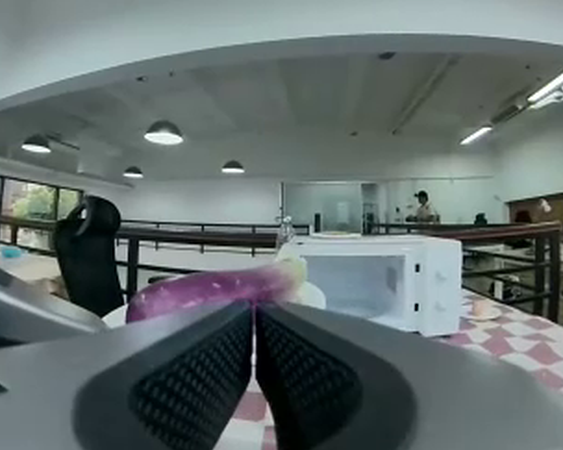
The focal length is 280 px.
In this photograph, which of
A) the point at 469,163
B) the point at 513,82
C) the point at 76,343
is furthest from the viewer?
the point at 469,163

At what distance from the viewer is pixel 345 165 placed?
207.51 inches

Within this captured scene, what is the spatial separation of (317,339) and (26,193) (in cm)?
641.5

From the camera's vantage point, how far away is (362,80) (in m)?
3.60

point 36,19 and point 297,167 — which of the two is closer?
point 36,19

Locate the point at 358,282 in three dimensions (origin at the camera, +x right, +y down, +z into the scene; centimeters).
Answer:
(26.8, 20.5, 98.3)

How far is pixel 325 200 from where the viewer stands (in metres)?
5.35

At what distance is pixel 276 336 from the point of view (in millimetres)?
104

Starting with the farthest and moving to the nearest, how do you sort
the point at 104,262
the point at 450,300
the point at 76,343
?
the point at 104,262 → the point at 450,300 → the point at 76,343

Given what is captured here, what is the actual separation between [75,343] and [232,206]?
5351 mm

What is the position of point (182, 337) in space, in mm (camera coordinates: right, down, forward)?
(-29, 35, 82)

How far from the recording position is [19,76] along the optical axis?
1765 mm

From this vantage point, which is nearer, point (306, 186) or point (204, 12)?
point (204, 12)

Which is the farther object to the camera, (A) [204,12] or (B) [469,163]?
(B) [469,163]

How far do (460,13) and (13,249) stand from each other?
3233 millimetres

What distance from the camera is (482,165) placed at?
4.98 metres

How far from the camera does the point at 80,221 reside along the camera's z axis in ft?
3.10

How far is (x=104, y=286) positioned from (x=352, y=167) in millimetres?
4915

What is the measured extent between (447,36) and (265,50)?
1155 mm

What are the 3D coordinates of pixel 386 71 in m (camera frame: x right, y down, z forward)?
(1.469, -2.032, 3.327)

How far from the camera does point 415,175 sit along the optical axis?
5187 mm

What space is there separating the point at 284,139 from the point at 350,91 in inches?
68.56

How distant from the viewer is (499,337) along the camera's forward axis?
612 millimetres
